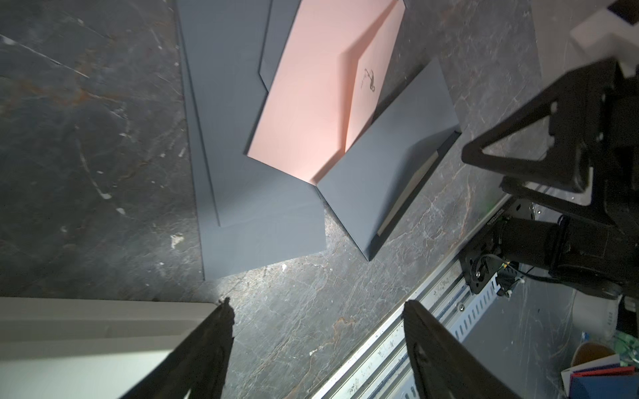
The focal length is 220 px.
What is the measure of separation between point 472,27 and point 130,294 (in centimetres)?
48.3

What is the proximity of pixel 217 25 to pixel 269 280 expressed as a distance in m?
0.201

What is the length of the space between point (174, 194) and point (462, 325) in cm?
40.6

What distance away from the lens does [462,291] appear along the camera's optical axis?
1.083ft

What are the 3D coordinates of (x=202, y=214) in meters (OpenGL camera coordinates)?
(-0.091, -0.017, -0.174)

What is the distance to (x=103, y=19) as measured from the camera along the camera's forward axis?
0.146 m

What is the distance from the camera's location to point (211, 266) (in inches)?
7.03

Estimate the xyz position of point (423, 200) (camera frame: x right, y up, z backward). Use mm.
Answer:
(135, -11, -288)

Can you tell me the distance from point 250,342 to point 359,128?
21.7cm

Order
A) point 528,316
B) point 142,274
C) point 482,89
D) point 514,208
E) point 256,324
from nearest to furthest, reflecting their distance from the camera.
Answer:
1. point 142,274
2. point 256,324
3. point 482,89
4. point 514,208
5. point 528,316

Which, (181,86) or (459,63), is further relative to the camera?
(459,63)

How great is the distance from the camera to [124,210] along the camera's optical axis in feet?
0.506

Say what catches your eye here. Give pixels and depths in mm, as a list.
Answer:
- white box [86,331]: 121 mm
- letter paper [407,194]: 275 mm
- bare table [104,139]: 148 mm

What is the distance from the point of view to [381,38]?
243mm

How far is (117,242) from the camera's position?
15.3cm

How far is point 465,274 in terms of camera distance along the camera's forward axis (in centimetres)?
32.8

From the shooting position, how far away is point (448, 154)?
307mm

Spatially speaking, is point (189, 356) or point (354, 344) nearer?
point (189, 356)
